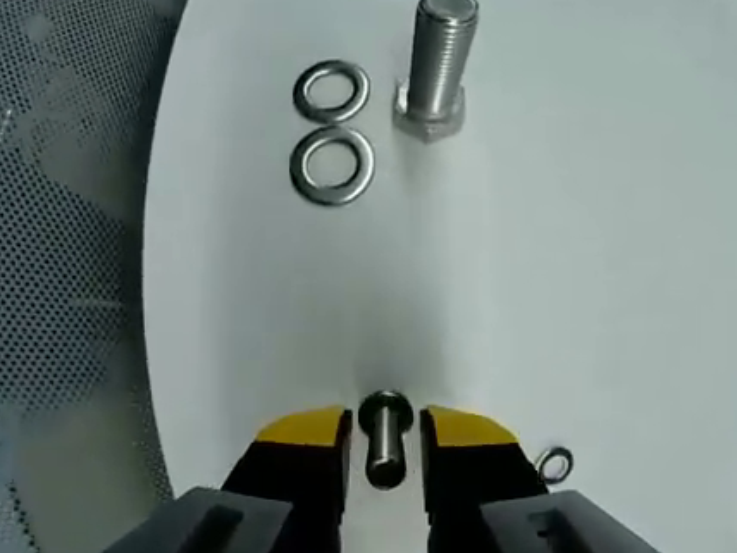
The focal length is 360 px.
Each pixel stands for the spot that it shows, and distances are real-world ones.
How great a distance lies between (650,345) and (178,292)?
0.225 meters

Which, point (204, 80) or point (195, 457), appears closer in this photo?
point (195, 457)

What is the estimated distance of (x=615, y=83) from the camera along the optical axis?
0.503ft

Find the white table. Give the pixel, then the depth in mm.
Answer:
[620, 231], 145 mm

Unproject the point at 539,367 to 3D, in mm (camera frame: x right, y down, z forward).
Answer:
(72, 40, 140)

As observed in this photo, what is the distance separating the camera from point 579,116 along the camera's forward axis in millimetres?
151

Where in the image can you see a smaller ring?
[555, 464]

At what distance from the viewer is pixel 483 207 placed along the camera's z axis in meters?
0.148

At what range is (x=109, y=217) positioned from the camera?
162 mm

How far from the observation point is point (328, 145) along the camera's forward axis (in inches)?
5.98

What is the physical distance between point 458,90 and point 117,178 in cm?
18.4

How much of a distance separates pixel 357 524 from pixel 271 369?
8.0 cm

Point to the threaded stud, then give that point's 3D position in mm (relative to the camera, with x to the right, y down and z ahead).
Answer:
(438, 64), at (23, -70, 106)

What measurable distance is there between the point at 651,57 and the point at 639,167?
0.328ft

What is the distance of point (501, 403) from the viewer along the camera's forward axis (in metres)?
0.139

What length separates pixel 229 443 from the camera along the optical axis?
0.461 ft

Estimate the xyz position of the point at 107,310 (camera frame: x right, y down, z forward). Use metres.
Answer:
(-0.139, 0.021, 0.159)

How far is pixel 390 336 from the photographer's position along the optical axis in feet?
0.471
